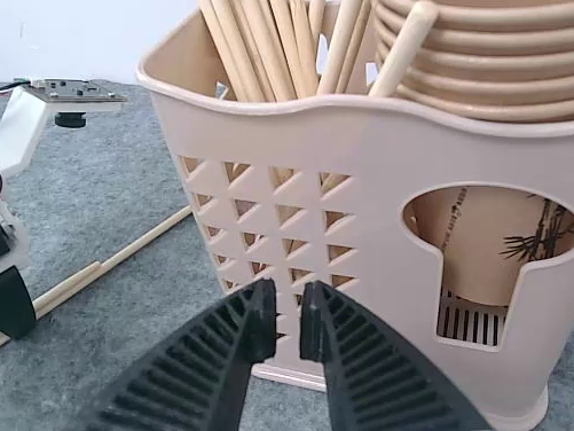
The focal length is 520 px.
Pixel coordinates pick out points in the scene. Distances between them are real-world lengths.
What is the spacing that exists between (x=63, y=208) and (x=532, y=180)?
0.329 metres

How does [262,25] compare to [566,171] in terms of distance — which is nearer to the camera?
[566,171]

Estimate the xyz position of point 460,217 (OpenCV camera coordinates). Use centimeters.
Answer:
(5.5, 0.1, 16.0)

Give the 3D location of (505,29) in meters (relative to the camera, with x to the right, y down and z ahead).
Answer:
(0.047, -0.040, 0.106)

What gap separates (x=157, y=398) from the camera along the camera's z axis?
88 millimetres

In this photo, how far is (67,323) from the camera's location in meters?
0.297

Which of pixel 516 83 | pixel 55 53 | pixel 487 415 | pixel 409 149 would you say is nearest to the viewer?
pixel 516 83

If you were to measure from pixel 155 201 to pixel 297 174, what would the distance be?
23.0 cm

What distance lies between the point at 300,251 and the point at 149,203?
0.207 m

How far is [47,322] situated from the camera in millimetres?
300

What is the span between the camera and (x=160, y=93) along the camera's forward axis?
6.10 inches

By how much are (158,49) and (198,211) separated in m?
0.057

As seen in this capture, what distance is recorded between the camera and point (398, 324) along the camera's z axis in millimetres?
202

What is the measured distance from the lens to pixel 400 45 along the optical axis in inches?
4.68

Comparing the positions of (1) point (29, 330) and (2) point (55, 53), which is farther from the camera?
(2) point (55, 53)

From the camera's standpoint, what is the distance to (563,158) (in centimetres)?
12.2

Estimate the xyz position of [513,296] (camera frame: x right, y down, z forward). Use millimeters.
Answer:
(76, 27, 170)

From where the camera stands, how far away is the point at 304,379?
0.818 ft

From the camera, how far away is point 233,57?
192 millimetres

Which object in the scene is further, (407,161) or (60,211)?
(60,211)

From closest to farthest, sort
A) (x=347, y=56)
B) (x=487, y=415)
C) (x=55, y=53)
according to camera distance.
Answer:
(x=347, y=56)
(x=487, y=415)
(x=55, y=53)

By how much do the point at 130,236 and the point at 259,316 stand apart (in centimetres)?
24.8

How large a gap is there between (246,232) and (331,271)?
3.4 cm
